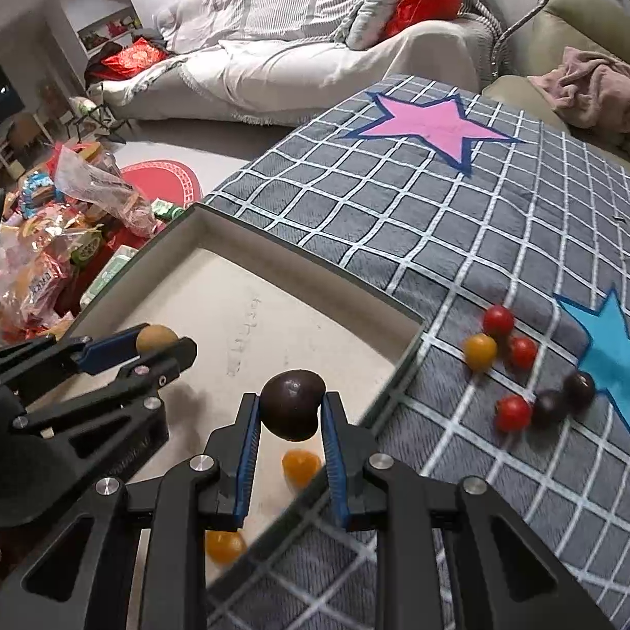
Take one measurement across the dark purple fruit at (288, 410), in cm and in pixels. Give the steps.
Real size ≈ 2.8 cm
Endpoints: (282, 439), (297, 369)
Apparent size = sqrt((297 - 282)^2 + (439 - 369)^2) = 72 px
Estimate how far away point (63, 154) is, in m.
0.453
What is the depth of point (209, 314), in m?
0.225
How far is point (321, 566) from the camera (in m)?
0.135
